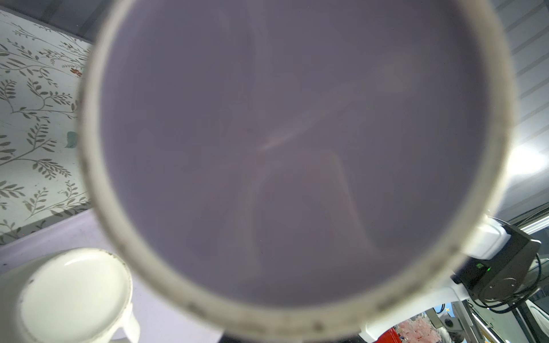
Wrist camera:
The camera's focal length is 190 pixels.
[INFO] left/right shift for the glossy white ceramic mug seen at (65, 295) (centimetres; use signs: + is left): 11.7
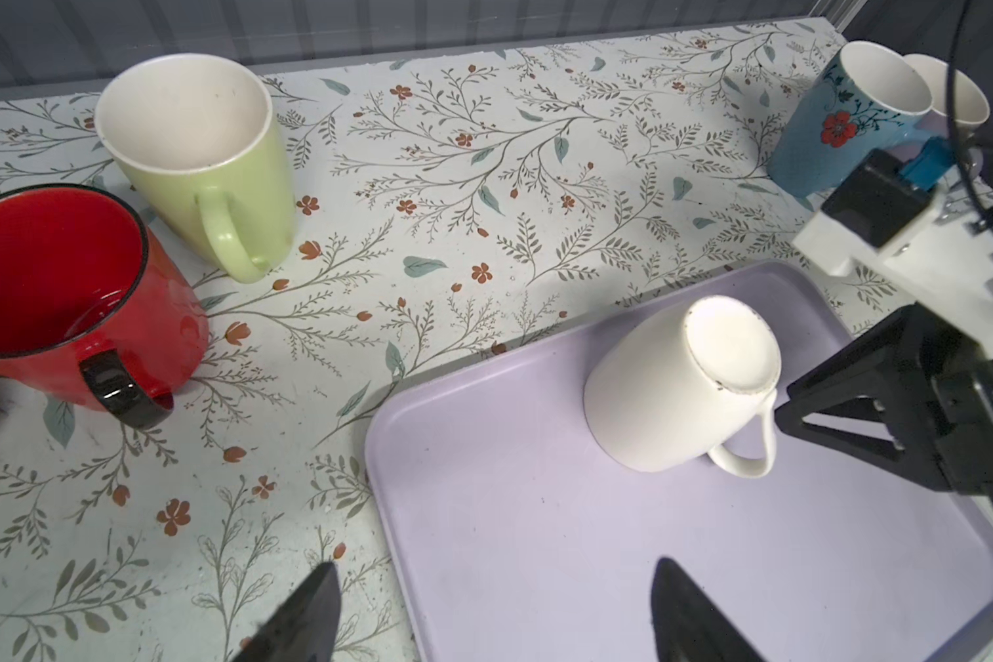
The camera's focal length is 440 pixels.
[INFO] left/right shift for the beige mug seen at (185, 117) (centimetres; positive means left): 18.1
